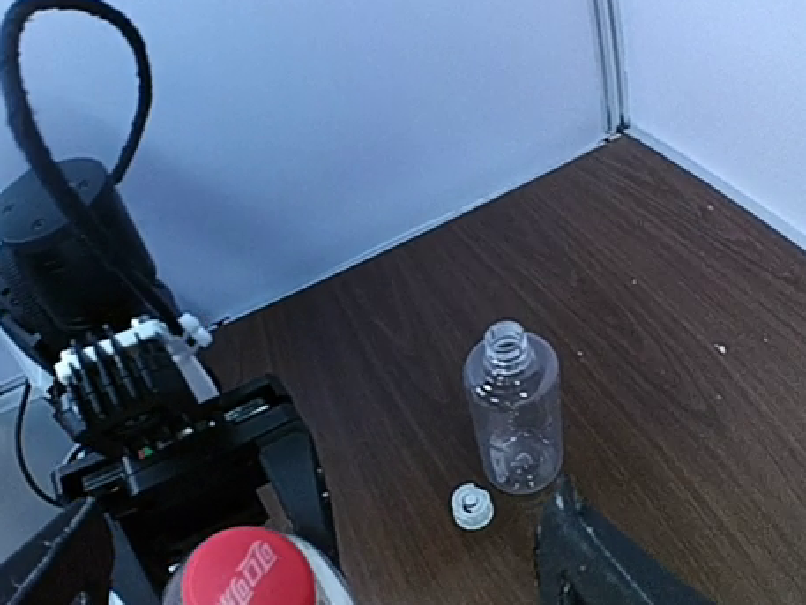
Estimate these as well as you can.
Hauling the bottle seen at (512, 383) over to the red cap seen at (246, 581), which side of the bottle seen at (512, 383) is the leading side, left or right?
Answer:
Left
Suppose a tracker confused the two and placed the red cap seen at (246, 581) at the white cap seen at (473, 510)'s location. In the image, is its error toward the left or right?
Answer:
Right
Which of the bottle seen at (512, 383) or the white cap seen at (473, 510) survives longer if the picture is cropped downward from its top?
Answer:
The white cap
